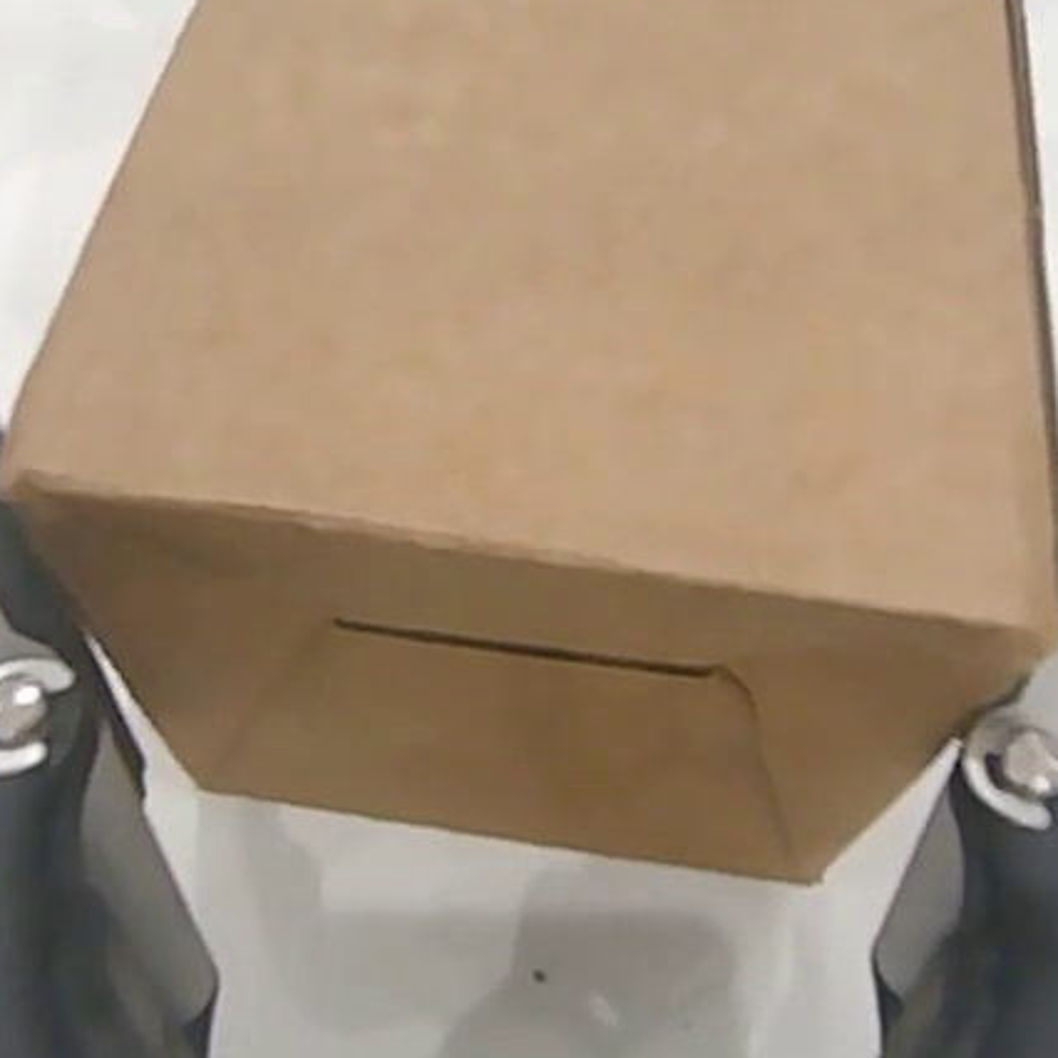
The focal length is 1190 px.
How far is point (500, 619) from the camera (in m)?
0.092
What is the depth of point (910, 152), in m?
0.109
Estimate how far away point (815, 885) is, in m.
0.151
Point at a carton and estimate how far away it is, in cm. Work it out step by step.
Pixel: (557, 314)
Edges: (52, 321), (1053, 443)
Size in pixels = sqrt((1053 - 52)**2 + (443 - 321)**2) = 1008 px
True size ~ 7.8 cm
Depth = focal length * true size / size in pixels = 1190 * 7.8 / 1008 = 9.2 cm
